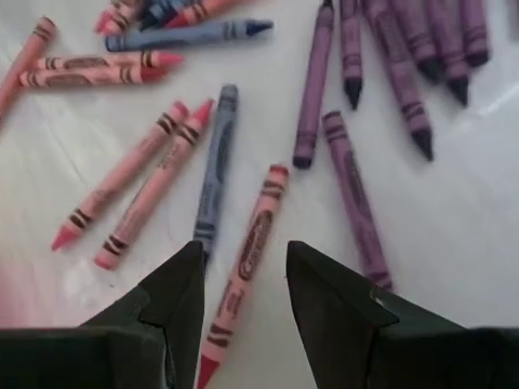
1. If the hand sits mid-frame, which side of it, left or right, has more room to spare because of the pink crayon near (152, 190)?
right
2. A scanner reads this picture one horizontal line at a time, beginning with the bottom line. Which of the blue crayon near (217, 31) or the pink crayon near (152, 190) does it reach first?
the pink crayon
3. If the photo is trimmed a little at a time from the bottom, which of the blue crayon near (217, 31) or the pink crayon near (152, 190) gets cut off first?
the pink crayon
